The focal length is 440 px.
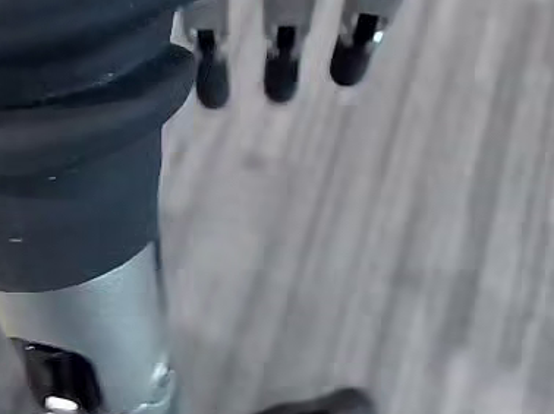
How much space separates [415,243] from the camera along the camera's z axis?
608 millimetres

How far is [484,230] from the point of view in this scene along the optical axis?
59.6 cm

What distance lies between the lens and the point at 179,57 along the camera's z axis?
0.411 feet

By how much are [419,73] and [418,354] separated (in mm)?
400

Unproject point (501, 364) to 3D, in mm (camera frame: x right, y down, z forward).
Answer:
(275, 192, 561)

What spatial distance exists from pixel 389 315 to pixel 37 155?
0.544 meters

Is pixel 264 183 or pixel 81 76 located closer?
pixel 81 76

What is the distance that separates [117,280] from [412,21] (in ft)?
2.186

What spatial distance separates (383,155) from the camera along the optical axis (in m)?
0.642

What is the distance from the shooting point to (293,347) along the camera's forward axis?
0.606 m

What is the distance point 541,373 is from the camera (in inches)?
21.71

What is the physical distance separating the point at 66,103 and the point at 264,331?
0.541 m

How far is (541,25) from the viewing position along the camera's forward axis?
0.647 metres

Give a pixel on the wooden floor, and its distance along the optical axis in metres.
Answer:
[521,242], 0.585 metres

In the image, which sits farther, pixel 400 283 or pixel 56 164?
pixel 400 283

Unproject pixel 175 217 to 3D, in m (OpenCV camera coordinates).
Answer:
(-0.154, 0.015, 0.673)

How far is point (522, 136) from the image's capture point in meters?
0.616

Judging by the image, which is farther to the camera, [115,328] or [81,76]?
[115,328]
